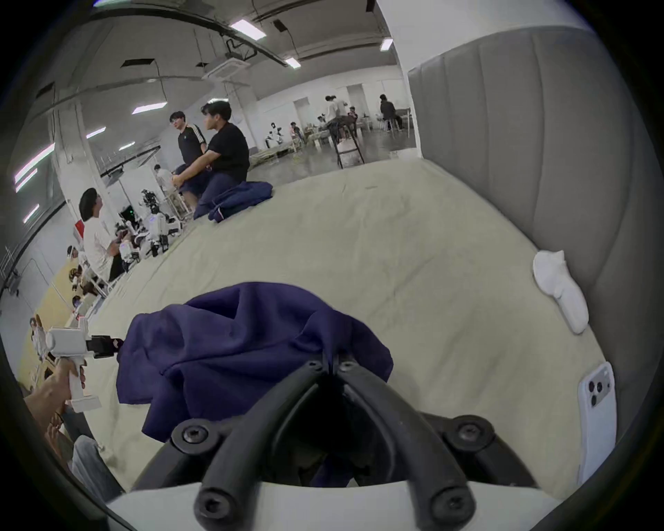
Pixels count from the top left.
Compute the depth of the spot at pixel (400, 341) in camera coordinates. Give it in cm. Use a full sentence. The camera sees the spot at pixel (400, 341) at a depth of 19.8 centimetres.
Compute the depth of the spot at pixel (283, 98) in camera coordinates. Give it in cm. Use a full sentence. The camera sees the spot at pixel (283, 98) at a depth of 548.6 centimetres.
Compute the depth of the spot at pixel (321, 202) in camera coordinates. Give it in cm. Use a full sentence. The camera sees the spot at pixel (321, 202) at a depth of 54.2 centimetres.
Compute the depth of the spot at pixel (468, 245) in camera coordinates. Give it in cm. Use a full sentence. The camera sees the spot at pixel (468, 245) at a depth of 27.0 centimetres.
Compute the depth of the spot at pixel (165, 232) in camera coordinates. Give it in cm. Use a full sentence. The camera sees the spot at pixel (165, 232) at a depth of 75.6 centimetres.
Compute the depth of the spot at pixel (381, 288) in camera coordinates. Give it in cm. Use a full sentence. The camera sees the spot at pixel (381, 288) at a depth of 26.1 centimetres.
